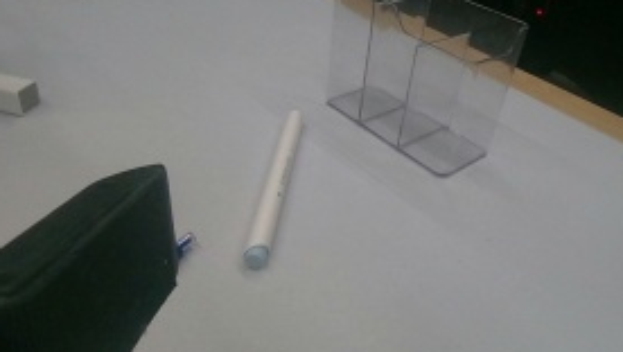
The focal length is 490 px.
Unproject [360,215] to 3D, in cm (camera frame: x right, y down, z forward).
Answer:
(3.0, 2.3, 29.3)

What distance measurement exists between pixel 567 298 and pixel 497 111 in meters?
0.135

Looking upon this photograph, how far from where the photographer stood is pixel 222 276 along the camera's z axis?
9.84 inches

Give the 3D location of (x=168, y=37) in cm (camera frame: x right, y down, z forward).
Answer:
(-13.6, -13.4, 47.8)

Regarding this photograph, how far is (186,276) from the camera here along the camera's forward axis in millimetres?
248

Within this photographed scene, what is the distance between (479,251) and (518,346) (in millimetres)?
61

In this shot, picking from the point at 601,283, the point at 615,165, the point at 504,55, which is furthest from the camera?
the point at 615,165

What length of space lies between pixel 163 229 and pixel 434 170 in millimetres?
268

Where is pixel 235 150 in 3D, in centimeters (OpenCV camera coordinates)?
(-5.0, -1.8, 33.7)

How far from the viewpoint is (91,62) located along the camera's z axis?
0.423 metres

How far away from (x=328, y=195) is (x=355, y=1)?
0.137 meters

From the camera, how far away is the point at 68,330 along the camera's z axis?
0.213ft

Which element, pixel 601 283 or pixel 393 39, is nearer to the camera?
pixel 601 283

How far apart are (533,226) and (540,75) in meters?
1.993

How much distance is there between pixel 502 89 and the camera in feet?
1.031

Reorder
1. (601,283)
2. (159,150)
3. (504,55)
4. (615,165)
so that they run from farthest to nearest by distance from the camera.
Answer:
(615,165)
(159,150)
(504,55)
(601,283)

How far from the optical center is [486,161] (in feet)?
1.156

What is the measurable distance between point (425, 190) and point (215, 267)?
0.143m

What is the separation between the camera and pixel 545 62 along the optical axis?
1993 mm

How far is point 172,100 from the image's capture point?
0.384m

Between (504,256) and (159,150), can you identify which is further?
(159,150)

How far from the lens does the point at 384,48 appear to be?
12.77 inches

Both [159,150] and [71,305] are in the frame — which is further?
[159,150]
